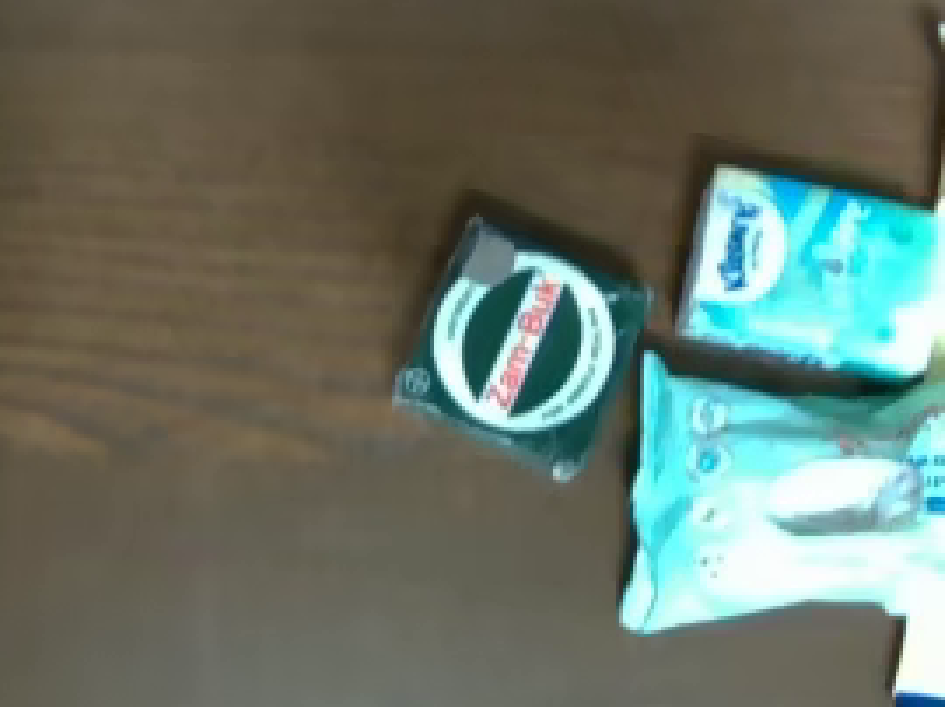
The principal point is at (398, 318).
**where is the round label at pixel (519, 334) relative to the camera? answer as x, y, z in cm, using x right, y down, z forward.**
[3.6, 0.5, 35.1]

